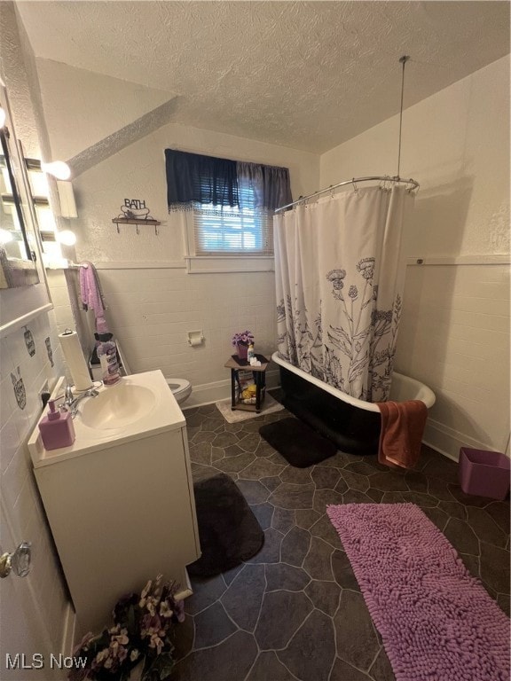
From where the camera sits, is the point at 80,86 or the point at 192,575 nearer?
the point at 192,575

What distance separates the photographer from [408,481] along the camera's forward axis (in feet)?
5.79

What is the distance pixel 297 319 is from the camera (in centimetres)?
243

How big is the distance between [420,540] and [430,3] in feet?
8.63

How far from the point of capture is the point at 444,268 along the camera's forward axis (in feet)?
6.35

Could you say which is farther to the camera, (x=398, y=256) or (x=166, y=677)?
(x=398, y=256)

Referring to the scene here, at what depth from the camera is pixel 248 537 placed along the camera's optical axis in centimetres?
143

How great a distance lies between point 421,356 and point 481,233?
3.09 ft

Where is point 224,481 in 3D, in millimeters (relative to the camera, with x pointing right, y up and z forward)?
(-216, -965, 1807)

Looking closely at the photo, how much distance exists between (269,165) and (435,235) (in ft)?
5.45

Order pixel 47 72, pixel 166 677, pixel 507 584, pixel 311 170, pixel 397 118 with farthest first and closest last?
1. pixel 311 170
2. pixel 397 118
3. pixel 47 72
4. pixel 507 584
5. pixel 166 677

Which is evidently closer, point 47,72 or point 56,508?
point 56,508

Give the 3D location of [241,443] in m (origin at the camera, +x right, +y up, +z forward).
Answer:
(-0.11, -0.86, 2.18)

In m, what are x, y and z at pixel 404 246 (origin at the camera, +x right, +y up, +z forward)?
(1.03, 0.65, 1.82)

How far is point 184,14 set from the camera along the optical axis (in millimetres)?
1266

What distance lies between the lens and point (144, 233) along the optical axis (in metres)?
2.30

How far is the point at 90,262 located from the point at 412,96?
108 inches

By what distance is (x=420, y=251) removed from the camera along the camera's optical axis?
2.08 meters

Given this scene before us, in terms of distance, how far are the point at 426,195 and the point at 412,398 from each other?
5.19ft

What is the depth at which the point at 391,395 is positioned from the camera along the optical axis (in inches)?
91.0

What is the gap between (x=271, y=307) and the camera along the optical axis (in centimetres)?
294

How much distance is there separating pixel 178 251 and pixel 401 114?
2115 millimetres

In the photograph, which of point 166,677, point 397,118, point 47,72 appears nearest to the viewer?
point 166,677
